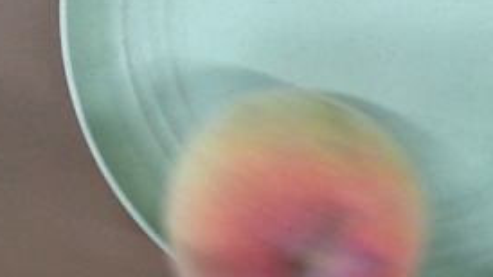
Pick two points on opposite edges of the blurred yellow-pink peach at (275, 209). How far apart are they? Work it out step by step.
Physical size ~ 8.6 cm
Endpoints: (171, 182), (422, 247)
Size in the image = sqrt((422 - 171)**2 + (247 - 182)**2) = 259 px
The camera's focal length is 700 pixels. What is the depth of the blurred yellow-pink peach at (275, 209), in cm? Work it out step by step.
Depth = focal length * physical size / size in the image = 700 * 8.6 / 259 = 23.2 cm
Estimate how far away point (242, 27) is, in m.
0.262
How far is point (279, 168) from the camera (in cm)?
22.0
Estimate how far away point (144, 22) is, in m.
0.259
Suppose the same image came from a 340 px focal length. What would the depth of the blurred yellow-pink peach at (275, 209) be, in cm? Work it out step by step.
Depth = focal length * physical size / size in the image = 340 * 8.6 / 259 = 11.3 cm
